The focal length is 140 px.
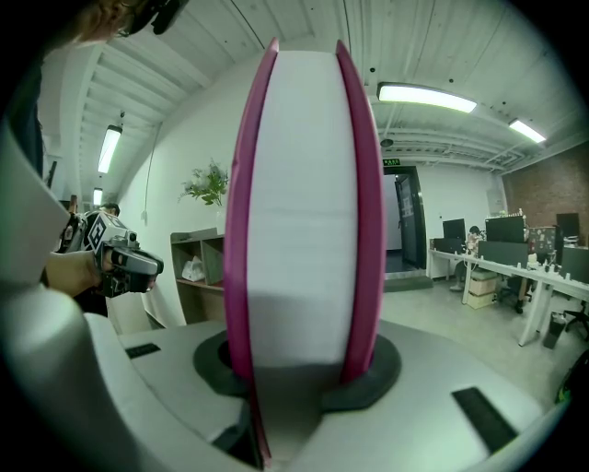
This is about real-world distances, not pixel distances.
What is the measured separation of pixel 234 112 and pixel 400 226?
369.8cm

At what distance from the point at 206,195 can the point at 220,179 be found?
0.092 m

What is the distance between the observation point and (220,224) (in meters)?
0.541

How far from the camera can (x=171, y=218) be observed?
2.914ft

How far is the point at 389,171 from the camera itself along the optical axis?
257.2 centimetres

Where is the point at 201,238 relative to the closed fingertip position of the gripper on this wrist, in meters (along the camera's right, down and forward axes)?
(-0.405, -0.043, 0.431)

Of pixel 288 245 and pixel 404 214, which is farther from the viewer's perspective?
pixel 404 214

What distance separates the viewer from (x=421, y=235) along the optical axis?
2.285m

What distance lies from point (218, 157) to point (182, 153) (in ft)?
1.770

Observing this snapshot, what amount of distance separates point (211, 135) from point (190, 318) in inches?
51.70

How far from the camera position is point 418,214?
2330 mm

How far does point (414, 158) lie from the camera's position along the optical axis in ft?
6.694

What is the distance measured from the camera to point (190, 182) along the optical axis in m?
0.477

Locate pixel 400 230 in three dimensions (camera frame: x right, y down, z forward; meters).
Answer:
(2.520, -0.144, 2.862)

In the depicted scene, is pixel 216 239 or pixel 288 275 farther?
pixel 216 239

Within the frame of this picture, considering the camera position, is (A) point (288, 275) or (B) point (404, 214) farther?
(B) point (404, 214)

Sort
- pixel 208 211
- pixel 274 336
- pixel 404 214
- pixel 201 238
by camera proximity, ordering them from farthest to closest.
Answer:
pixel 404 214, pixel 208 211, pixel 201 238, pixel 274 336

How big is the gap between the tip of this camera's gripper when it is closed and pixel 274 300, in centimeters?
6.1

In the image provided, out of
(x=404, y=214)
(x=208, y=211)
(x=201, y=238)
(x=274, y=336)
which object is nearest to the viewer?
(x=274, y=336)

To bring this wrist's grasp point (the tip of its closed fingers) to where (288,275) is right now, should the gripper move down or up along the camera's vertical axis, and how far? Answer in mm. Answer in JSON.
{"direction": "up", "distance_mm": 38}

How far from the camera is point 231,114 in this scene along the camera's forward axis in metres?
0.807

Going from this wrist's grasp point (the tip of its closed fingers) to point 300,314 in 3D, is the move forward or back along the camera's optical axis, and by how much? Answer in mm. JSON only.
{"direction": "back", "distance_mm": 55}

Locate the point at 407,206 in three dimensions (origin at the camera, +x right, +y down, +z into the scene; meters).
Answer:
(2.535, -0.660, 2.623)

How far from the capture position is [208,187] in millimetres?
507

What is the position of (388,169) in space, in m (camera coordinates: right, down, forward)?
(2.070, -1.484, 2.570)

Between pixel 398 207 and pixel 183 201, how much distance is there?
381.4cm

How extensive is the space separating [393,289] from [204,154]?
3375 millimetres
